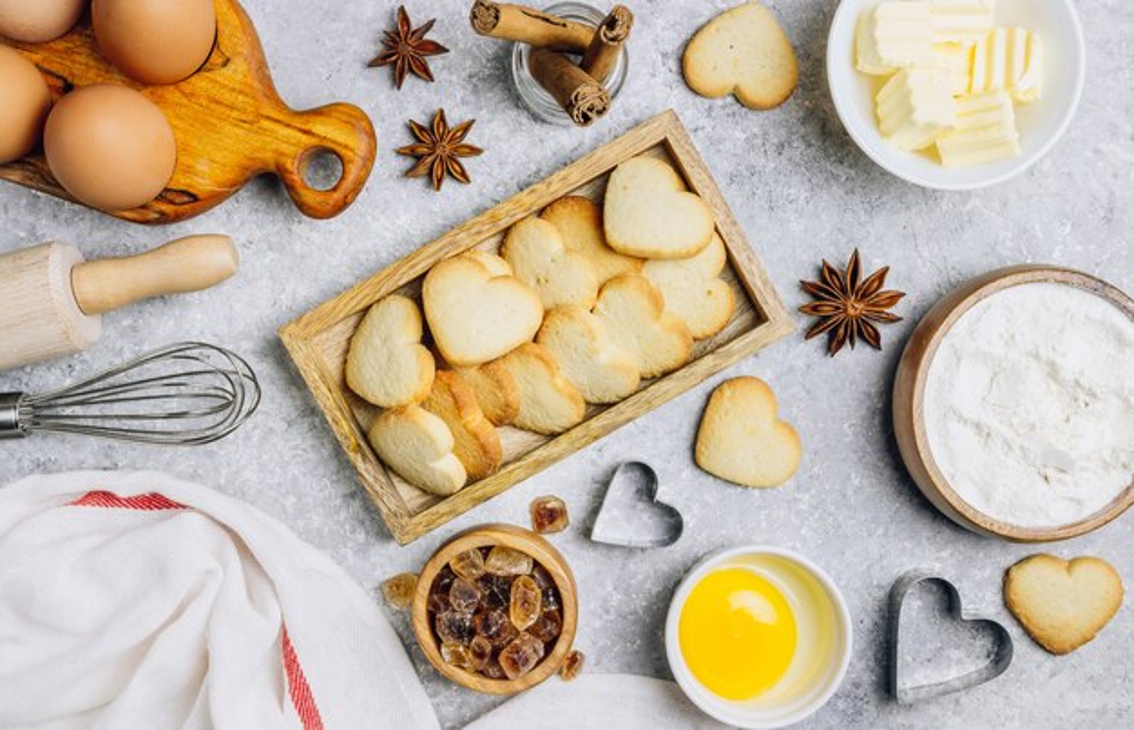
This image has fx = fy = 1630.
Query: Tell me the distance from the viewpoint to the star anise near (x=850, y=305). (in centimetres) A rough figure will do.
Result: 62 cm
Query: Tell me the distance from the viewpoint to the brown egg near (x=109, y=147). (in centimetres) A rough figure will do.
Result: 54 cm
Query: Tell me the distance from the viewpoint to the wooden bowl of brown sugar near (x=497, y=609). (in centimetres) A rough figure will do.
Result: 60 cm
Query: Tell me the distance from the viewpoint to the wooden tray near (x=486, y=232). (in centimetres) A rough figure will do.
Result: 60 cm
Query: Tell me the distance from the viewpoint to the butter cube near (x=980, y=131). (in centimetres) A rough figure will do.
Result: 59 cm
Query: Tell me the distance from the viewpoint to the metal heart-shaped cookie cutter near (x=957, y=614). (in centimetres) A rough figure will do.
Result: 63 cm
